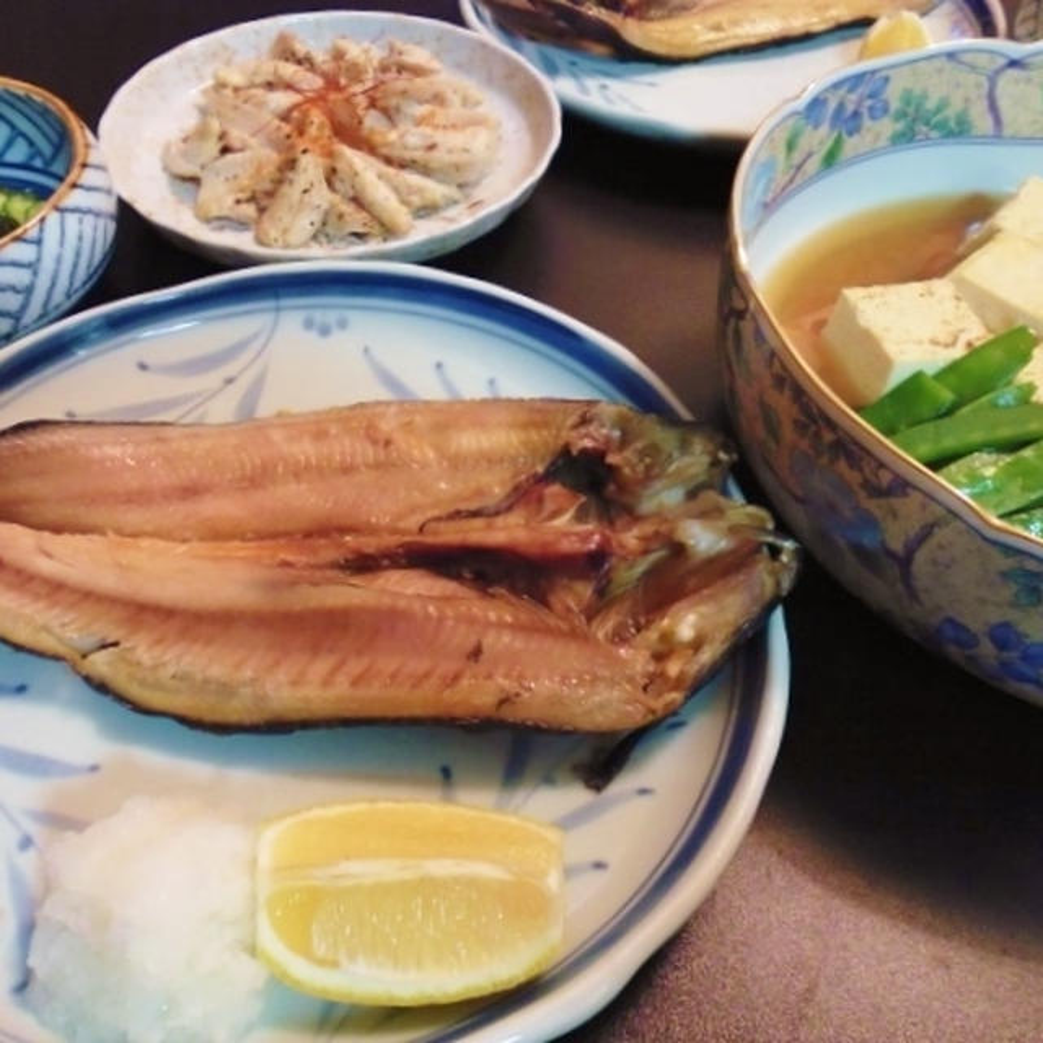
How wide is the lemon wedge at pixel column 406, row 902 from the gripper's point of view (mm)? Approx. 41mm
how long the simmered dish at pixel column 333, row 140 in real life
[mm] Approx. 107mm
In this picture, how far from the camera is the grilled tofu cube at pixel column 895, row 334 (mm)? Approx. 459mm
